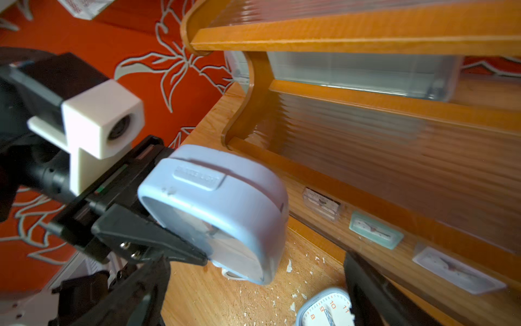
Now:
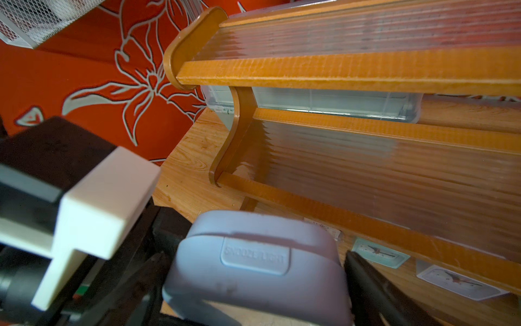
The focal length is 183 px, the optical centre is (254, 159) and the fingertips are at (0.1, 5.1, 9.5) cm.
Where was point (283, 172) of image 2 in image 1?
[299, 146]
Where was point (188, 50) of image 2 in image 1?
[202, 18]
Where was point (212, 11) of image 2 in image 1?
out of view
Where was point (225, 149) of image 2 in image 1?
[237, 115]
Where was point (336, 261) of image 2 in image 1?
[271, 197]
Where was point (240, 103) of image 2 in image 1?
[254, 72]
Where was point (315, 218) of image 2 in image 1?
[317, 188]
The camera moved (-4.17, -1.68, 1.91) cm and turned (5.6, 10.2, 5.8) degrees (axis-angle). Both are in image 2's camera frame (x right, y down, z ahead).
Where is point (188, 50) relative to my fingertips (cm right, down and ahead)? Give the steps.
Match in image 1: (202, 18)
Lens distortion: small
With the camera's turn undone = (202, 18) rotated by (-5.6, -10.2, -5.8) degrees = (156, 43)
Shift in x = 156 - 188 = -32 px
Pixels from centre = 156 - 254 = -98 px
Depth = (focal length · move right - pixels from centre · move ahead) / shift = (183 · (-4.17) - (-98) · 1.91) / (-32) = (-763.11 - (-187.18)) / (-32) = -575.93 / (-32) = 18.0 cm
Right of the camera ≈ -6.6 cm
Down from the camera ≈ -10.0 cm
From the fingertips = (right, down, depth) - fingertips = (-6.6, -10.0, 18.0) - (0.1, 5.1, 9.5) = (-6.7, -15.1, 8.5) cm
Between the fingers? no
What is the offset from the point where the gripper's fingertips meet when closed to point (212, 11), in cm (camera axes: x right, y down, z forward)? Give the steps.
Match in image 1: out of view, so can't triangulate
Estimated depth ≈ 20.4 cm
Right of the camera ≈ -4.7 cm
Down from the camera ≈ -15.4 cm
From the fingertips = (right, down, depth) - fingertips = (-4.7, -15.4, 20.4) - (0.1, 5.1, 9.5) = (-4.8, -20.5, 10.9) cm
Between the fingers? no
